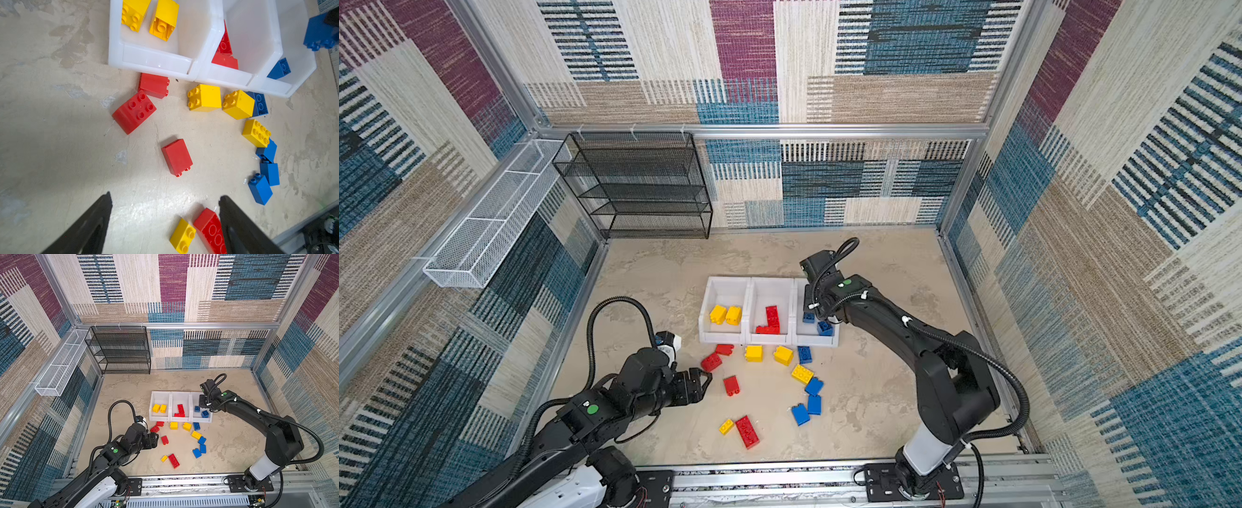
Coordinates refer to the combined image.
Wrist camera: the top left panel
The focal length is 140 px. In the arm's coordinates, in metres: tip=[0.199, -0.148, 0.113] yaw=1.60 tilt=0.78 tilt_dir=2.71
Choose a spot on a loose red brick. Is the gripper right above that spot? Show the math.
Loose red brick: pixel (177, 157)
Spot straight below the gripper: (136, 181)
Offset right in the picture: about 0.052 m
Offset up in the picture: about 0.028 m
Picture right, in the arm's axes = (cos(yaw), sin(yaw)) = (cos(1.60), sin(1.60)) = (-0.029, 1.000)
Picture up, in the arm's axes = (-sin(yaw), cos(yaw)) = (-1.000, -0.029)
Move = offset right * picture right + offset up * picture up = 0.052 * (-0.029, 1.000) + 0.028 * (-1.000, -0.029) = (-0.030, 0.051) m
New position = tip + move = (0.199, -0.148) + (-0.030, 0.051) = (0.169, -0.097) m
Distance to move = sqrt((-0.030)^2 + 0.051^2) = 0.059 m
Lined up (within 0.02 m)? 0.059 >= 0.02, so no
